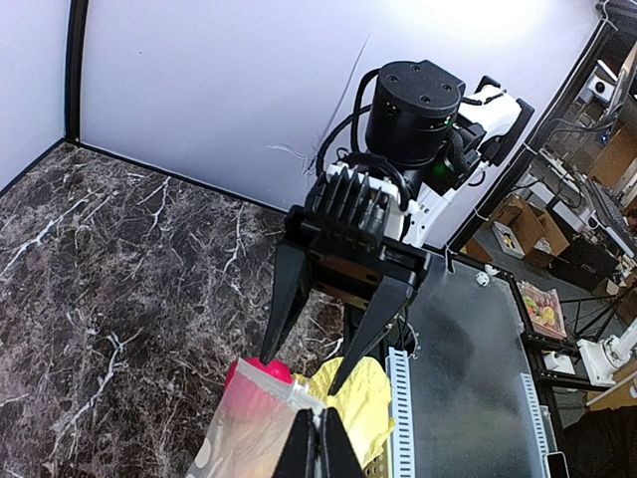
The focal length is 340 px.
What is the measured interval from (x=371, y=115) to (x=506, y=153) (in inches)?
13.55

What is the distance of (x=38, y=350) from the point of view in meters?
0.344

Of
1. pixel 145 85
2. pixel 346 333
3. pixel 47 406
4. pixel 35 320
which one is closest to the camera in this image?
pixel 47 406

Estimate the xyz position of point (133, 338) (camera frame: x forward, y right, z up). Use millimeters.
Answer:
(424, -248, -137)

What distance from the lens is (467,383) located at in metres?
0.574

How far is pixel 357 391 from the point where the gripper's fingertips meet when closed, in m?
0.254

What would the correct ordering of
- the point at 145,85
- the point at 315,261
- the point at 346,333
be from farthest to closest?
the point at 145,85, the point at 346,333, the point at 315,261

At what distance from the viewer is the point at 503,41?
1.647 feet

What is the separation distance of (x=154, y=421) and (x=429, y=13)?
770mm

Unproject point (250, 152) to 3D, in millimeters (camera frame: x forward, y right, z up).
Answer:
(723, -130, 191)

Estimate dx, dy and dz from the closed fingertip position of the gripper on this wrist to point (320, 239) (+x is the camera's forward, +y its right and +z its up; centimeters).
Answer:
(12.6, 0.5, 5.5)

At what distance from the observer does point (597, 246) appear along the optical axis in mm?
2600

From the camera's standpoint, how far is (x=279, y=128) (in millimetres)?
684

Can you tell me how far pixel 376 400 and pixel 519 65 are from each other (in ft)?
2.130

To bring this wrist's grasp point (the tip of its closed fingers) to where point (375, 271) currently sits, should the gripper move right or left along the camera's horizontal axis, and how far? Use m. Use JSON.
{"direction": "right", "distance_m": 0.038}

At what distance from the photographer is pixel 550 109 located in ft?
1.822

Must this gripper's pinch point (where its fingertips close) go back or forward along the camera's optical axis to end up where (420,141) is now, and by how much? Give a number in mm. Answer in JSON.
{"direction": "forward", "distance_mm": 122}

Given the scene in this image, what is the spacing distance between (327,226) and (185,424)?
333 millimetres

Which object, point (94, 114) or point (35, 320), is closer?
point (35, 320)

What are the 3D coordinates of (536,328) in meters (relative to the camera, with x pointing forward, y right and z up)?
(1.059, 0.852, -0.328)

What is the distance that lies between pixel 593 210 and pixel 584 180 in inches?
7.70

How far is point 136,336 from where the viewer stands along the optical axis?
1.406 ft

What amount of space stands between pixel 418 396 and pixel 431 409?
0.110 feet

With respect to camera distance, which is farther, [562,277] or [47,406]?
[562,277]

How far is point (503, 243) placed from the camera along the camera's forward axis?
276.6 cm

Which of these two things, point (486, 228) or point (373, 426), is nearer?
point (373, 426)

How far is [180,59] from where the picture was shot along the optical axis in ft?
1.940
